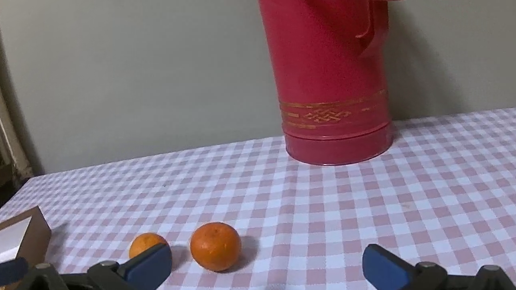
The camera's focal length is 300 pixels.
### To bring the box at [31, 239] to the orange at [216, 244], should the robot move it toward the left or the right side of the image?
Right.

### Can you tell me if the orange at [216, 244] is narrow enough for a gripper that opens to 0.07m? Write 1 for yes and 0 for no.
1

